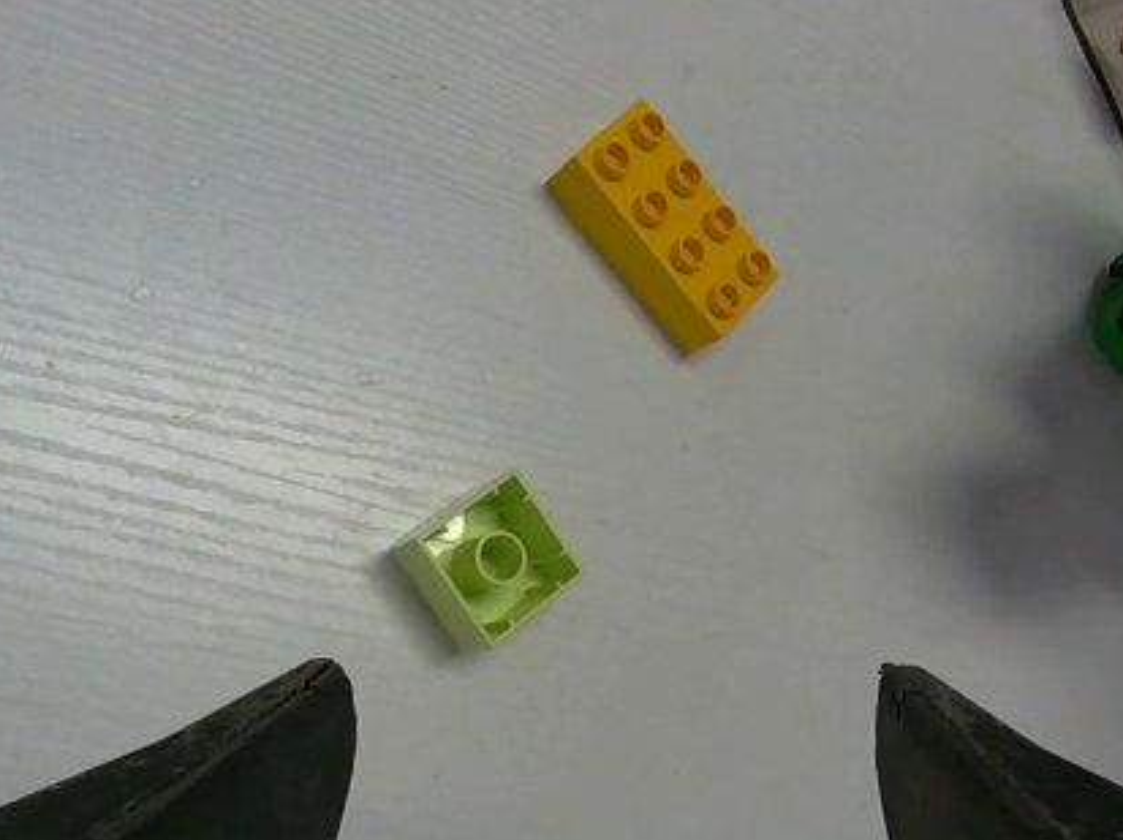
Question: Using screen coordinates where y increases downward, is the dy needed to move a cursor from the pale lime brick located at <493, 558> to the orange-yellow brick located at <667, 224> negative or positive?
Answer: Negative.

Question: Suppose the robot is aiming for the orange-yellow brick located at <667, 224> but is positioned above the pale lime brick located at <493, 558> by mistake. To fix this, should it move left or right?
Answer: Right.

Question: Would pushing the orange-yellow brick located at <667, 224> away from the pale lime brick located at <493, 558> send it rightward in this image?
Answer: Yes.

